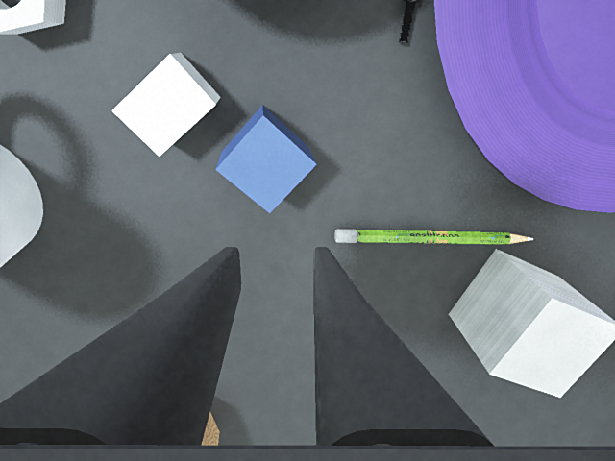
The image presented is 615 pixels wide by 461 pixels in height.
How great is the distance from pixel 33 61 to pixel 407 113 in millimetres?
188

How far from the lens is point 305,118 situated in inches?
8.50

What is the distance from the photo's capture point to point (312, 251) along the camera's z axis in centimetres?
25.1

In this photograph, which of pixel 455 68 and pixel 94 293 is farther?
pixel 94 293

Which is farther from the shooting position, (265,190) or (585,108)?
(585,108)

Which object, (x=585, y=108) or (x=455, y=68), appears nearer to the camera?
(x=455, y=68)

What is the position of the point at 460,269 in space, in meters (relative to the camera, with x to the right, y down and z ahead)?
(0.102, 0.026, 0.269)

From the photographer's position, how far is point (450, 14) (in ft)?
0.617

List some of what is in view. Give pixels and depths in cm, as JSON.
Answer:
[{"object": "bolt", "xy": [407, 19], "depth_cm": 19.6}, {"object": "pencil", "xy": [426, 236], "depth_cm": 24.6}, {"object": "block", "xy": [265, 159], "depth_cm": 18.9}, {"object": "cube", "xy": [530, 325], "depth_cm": 22.0}]

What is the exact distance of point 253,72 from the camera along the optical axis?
0.668 ft

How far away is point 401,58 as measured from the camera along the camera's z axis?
208mm

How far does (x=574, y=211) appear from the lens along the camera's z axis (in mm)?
259

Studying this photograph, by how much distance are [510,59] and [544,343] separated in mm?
155

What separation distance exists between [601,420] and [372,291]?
26.1 centimetres

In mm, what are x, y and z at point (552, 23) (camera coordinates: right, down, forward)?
(124, -105, 205)

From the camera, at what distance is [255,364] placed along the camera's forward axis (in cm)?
28.5

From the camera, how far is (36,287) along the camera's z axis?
9.51 inches

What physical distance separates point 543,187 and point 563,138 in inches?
1.12
